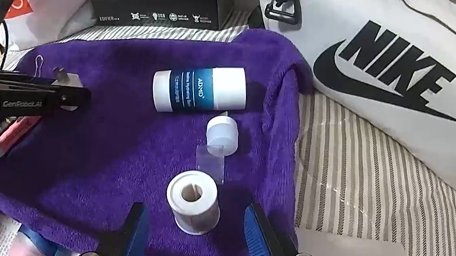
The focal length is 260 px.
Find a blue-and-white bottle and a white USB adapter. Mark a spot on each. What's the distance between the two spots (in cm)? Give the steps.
Blue-and-white bottle: at (198, 91), depth ≈ 20.2 cm
White USB adapter: at (222, 131), depth ≈ 18.2 cm
Difference across the image ≈ 3.7 cm
Depth difference = 20.2 - 18.2 = 2.0 cm
Distance = sqrt(difference across the image^2 + depth difference^2) = sqrt(3.7^2 + 2.0^2) = 4.2 cm
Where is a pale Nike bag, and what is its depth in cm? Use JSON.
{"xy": [404, 46], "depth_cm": 13.7}
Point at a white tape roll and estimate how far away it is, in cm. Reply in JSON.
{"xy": [192, 196], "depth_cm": 15.2}
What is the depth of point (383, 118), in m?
0.180
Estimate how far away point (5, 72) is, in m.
0.200
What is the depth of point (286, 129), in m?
0.167
